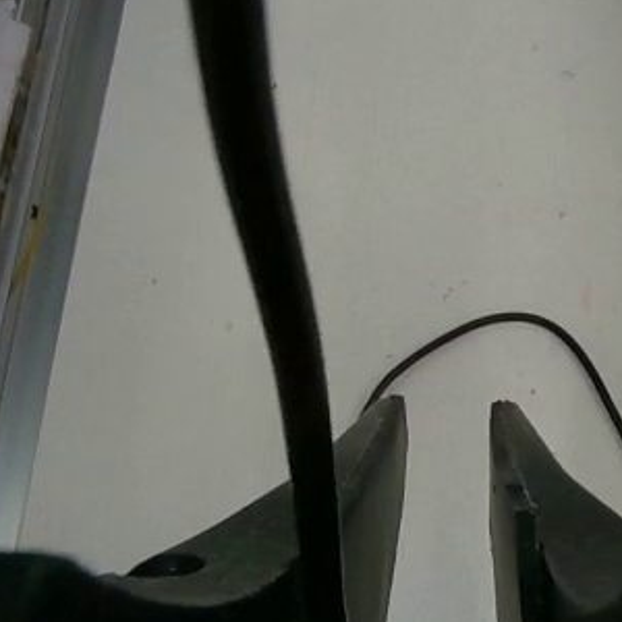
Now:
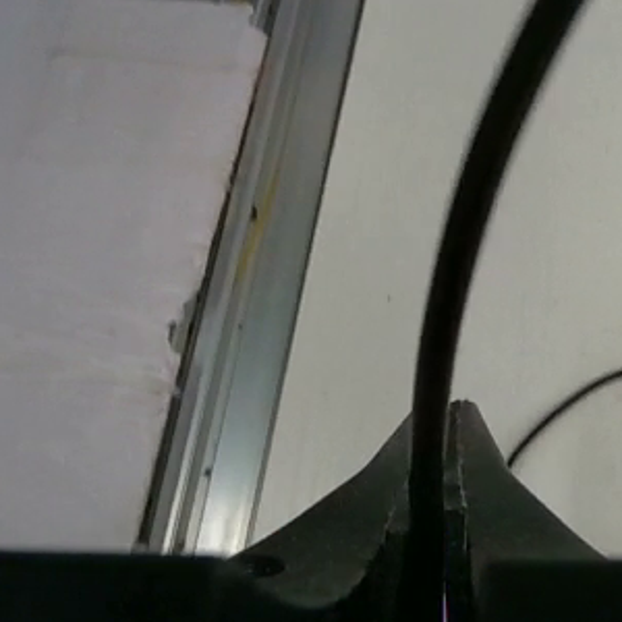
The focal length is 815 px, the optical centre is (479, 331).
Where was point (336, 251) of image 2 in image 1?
[101, 239]
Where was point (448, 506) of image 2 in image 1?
on the gripper
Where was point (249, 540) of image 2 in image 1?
[15, 543]
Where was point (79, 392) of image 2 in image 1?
out of view
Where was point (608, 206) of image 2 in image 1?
[378, 162]
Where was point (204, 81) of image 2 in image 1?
out of view
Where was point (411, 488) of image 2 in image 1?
on the gripper
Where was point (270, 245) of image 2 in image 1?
[42, 241]
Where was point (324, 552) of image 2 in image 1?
on the gripper
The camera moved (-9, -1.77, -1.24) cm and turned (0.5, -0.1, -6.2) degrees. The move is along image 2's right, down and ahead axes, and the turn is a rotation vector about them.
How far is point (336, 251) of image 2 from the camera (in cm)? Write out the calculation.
In image 1: (101, 239)
Lens distortion: small
Corrected for the turn = (101, 239) rotated by (-0.5, 0.1, 6.2) degrees = (115, 206)
Disparity in x = 115 - 336 = -221 px
Pixels from centre = 115 - 479 = -364 px
Depth = (focal length * move right - pixels from centre * move ahead) / disparity = (815 * (-9) - (-364) * (-1.24)) / (-221) = (-7335 - 451.36) / (-221) = -7786.36 / (-221) = 35.2 cm
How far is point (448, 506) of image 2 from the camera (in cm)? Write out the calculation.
In image 1: it moves with the camera, so can't triangulate
Depth by eye ~ 9.5 cm
